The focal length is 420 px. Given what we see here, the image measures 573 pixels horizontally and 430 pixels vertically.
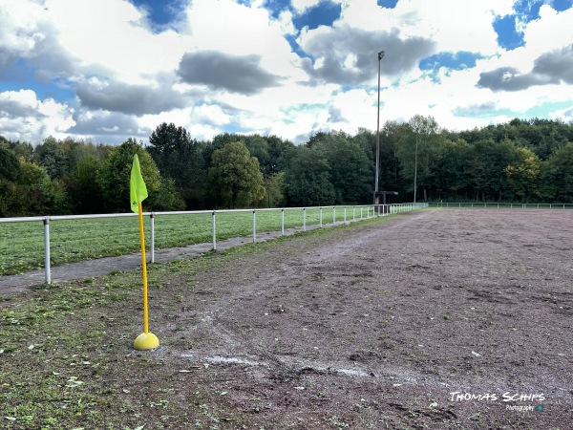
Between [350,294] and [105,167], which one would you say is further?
[105,167]

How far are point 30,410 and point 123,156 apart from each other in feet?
197

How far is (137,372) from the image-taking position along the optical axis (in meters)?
3.41

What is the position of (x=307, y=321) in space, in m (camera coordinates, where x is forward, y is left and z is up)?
(4.89, -0.25, -1.25)

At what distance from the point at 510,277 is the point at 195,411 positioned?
6735mm

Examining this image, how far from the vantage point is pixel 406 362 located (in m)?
3.66

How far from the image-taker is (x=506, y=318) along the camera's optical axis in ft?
16.5

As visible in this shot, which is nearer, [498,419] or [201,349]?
[498,419]

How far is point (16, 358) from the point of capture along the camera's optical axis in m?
3.62

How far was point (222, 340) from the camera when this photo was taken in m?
4.22

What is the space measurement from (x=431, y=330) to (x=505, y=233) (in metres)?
14.8

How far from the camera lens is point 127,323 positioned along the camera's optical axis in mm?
4773

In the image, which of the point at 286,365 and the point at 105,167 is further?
the point at 105,167

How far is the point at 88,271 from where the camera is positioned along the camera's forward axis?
8.19m

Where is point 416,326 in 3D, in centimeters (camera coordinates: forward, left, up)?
(471, -147, -126)

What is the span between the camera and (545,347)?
4.04 meters

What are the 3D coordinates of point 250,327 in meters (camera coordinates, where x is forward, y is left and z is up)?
(4.68, 0.40, -1.26)

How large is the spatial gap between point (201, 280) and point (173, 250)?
445cm

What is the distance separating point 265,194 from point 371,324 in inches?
2930

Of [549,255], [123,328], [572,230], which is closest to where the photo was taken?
[123,328]

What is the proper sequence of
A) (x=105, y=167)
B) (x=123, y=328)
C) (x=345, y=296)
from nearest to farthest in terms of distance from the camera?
1. (x=123, y=328)
2. (x=345, y=296)
3. (x=105, y=167)

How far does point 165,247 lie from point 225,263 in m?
3.42

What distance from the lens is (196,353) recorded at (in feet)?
12.7
